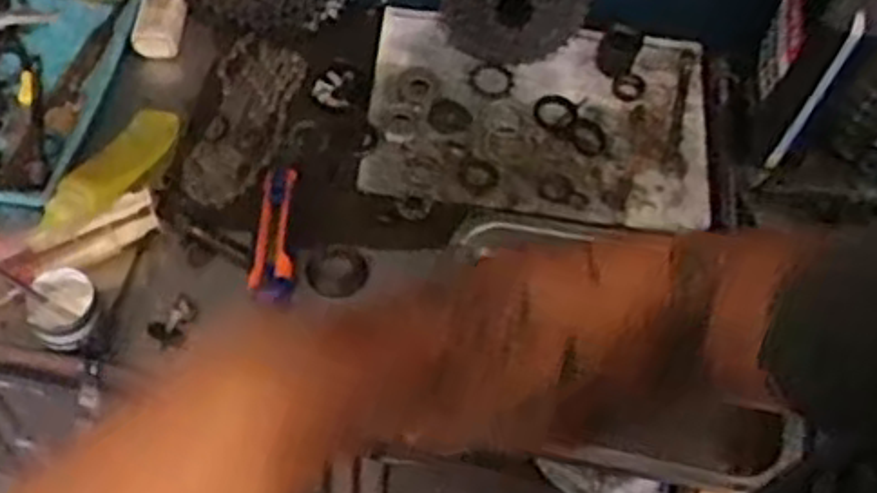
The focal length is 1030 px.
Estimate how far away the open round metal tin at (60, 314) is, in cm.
79.9
